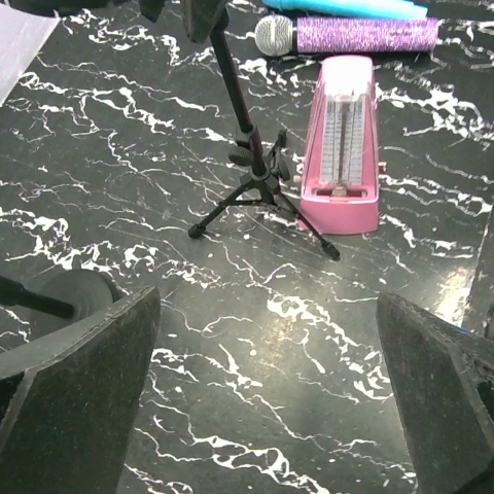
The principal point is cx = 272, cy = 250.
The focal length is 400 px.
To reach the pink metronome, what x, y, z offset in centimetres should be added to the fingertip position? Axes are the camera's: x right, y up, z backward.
(6.6, 9.6, -23.1)
